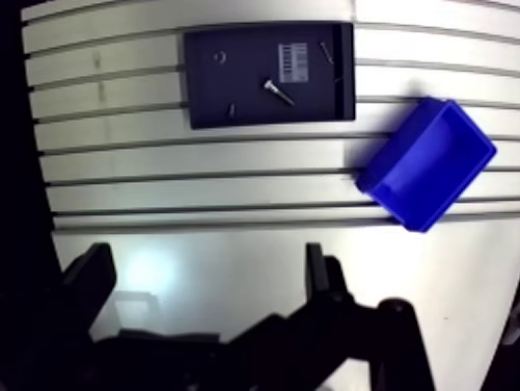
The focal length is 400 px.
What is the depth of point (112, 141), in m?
0.522
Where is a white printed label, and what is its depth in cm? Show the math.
Location: (293, 60)
Opposite edges: (279, 62), (307, 62)
Size in pixels = 307 - 279 = 28 px
Real size ≈ 3.6 cm
Distance from the camera = focal length * real size / size in pixels = 400 * 3.6 / 28 = 51.4 cm
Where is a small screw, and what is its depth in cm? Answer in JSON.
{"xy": [269, 84], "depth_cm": 47.8}
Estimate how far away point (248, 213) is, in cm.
57.0
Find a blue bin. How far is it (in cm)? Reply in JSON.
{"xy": [438, 151], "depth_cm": 53.5}
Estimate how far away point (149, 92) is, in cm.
49.8
